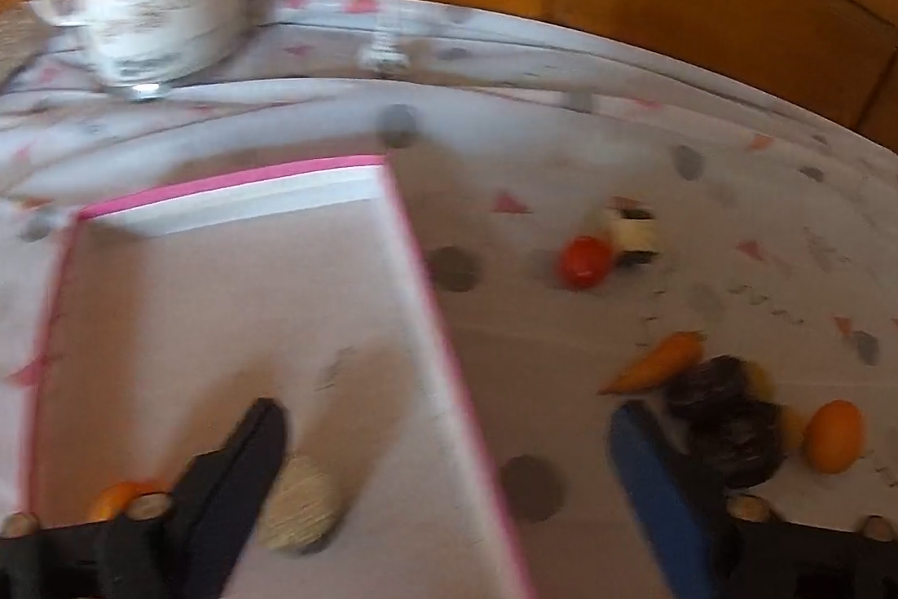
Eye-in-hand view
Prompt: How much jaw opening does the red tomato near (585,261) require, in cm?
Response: about 3.1 centimeters

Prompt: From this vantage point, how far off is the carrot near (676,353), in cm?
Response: about 23.3 centimeters

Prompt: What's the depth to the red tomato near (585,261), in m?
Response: about 0.262 meters

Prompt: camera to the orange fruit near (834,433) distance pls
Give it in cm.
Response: about 19.5 centimeters

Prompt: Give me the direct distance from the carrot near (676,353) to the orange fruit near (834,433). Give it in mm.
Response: about 106 millimeters

